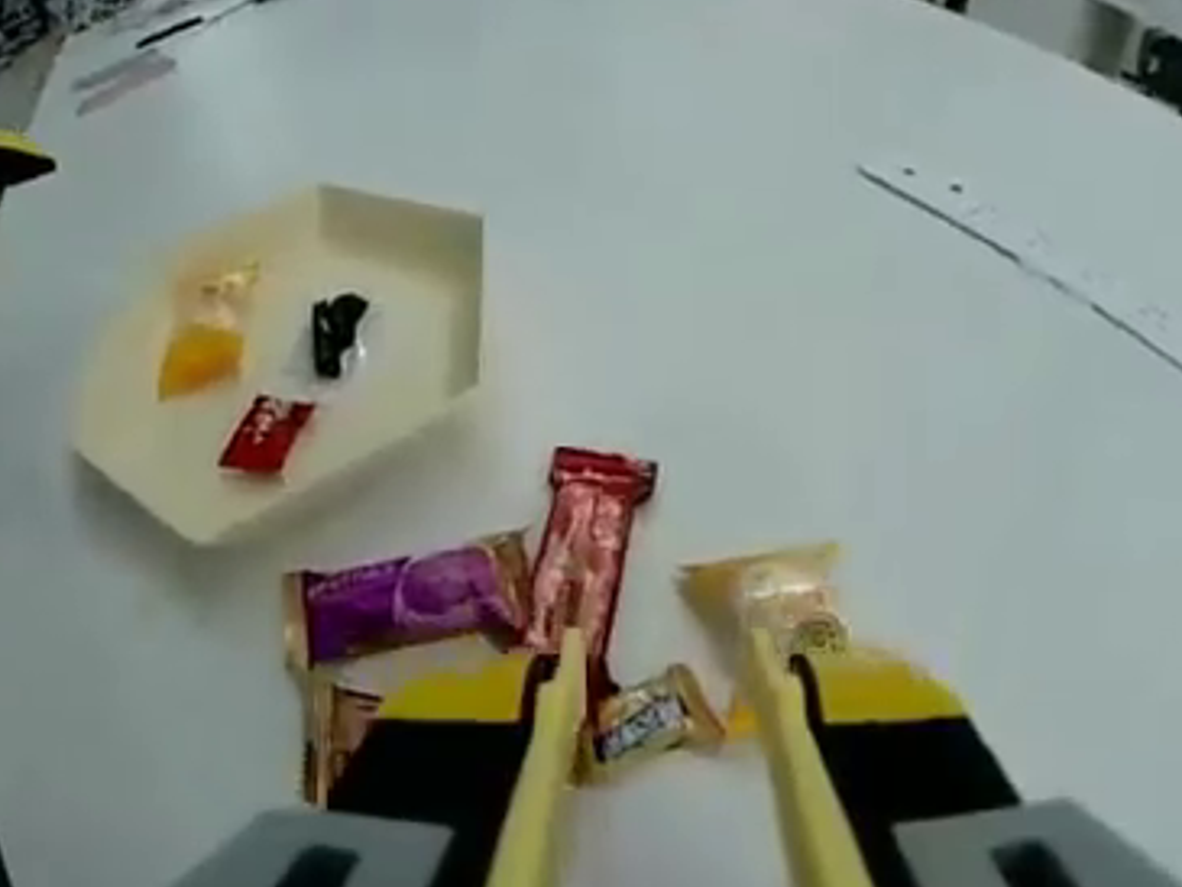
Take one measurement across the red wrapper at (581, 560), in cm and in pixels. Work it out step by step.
Physical span ≈ 2.7 cm
Edges: (541, 551), (623, 570)
Span in pixels = √((623 − 541)² + (570 − 551)²) = 84 px
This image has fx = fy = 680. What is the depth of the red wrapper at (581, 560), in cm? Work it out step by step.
Depth = focal length × physical span / span in pixels = 680 × 2.7 / 84 = 21.9 cm
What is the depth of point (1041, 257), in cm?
37.6
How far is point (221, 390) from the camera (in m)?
0.26
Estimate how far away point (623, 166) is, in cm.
41.9
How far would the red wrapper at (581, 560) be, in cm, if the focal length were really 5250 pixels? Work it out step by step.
Depth = focal length × physical span / span in pixels = 5250 × 2.7 / 84 = 168.8 cm
